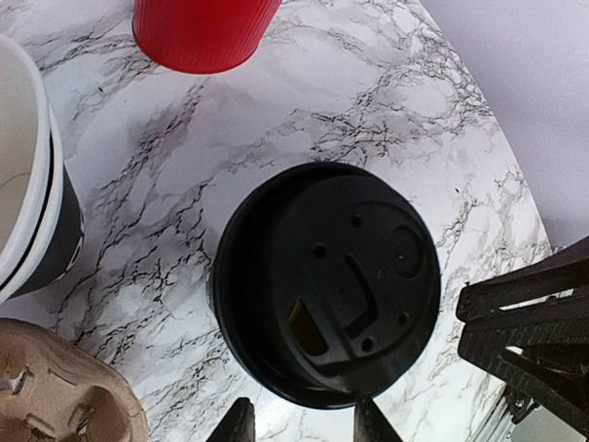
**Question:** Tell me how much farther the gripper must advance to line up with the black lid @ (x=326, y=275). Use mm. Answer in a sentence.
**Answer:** Ignoring sideways offset, the black lid @ (x=326, y=275) is ahead of the fingertips along the tool axis by 21 millimeters.

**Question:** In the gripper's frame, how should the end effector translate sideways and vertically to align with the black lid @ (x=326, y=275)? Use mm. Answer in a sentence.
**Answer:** It's 7 millimeters right and 37 millimeters up in the gripper's frame.

